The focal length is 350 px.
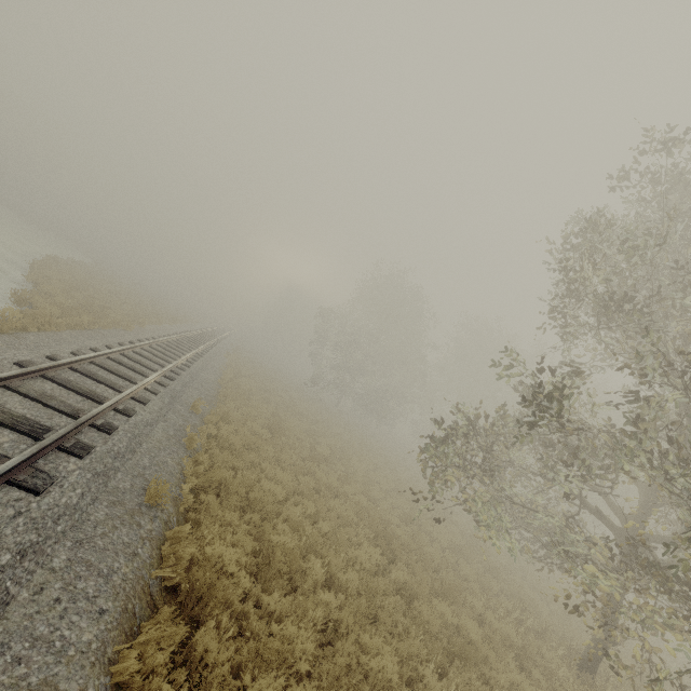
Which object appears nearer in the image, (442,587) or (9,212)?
(442,587)

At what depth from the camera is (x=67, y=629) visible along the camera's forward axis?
132 inches

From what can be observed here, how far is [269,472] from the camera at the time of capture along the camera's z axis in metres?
10.7

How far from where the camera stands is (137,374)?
1119 cm

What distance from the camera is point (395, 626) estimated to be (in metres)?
6.56

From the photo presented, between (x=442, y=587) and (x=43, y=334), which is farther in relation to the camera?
(x=43, y=334)

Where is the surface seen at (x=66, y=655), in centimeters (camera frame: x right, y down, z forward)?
(-255, 284, 316)

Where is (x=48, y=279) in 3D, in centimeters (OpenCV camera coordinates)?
(-1559, -348, 1811)

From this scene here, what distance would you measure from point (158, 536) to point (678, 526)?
1640cm

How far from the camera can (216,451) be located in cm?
978

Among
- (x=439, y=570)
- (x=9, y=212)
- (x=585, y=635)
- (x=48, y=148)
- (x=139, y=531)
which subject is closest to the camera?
(x=139, y=531)

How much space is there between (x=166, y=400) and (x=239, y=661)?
306 inches

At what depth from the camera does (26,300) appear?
1320 cm

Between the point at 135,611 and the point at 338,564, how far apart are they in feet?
14.3

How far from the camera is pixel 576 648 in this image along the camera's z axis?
10398 mm

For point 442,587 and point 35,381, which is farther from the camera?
point 442,587

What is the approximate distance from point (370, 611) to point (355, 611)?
0.30m

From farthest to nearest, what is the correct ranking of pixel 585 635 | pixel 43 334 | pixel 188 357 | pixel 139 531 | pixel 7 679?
pixel 188 357 → pixel 585 635 → pixel 43 334 → pixel 139 531 → pixel 7 679

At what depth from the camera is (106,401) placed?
7918 mm

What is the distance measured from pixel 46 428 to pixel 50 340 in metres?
5.86
